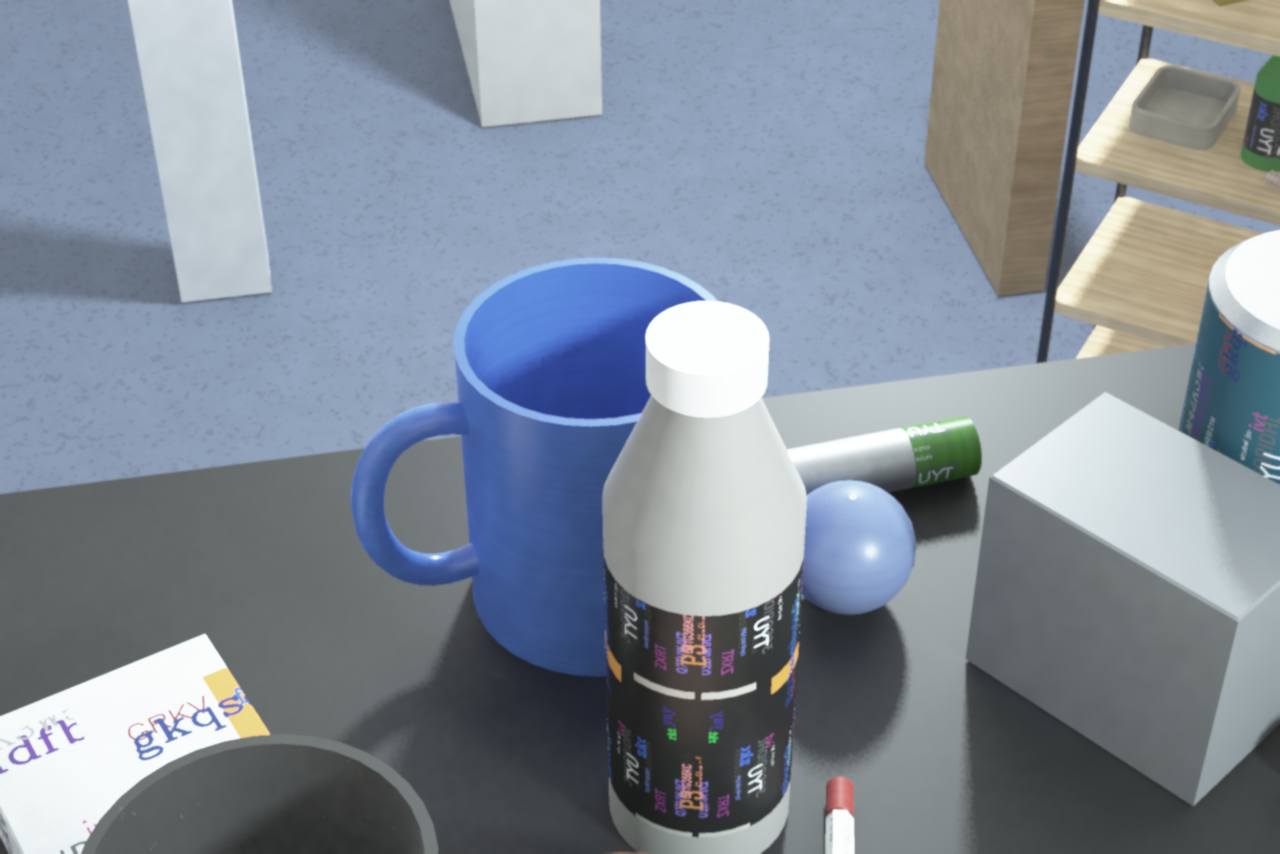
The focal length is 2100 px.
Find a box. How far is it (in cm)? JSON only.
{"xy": [1135, 593], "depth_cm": 59.3}
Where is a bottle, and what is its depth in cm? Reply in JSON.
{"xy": [702, 595], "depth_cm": 53.1}
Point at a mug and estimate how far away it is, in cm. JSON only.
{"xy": [531, 458], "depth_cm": 60.8}
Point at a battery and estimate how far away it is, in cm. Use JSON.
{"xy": [894, 457], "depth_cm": 71.3}
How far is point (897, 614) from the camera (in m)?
0.680
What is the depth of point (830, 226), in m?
2.493
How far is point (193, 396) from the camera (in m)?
2.249
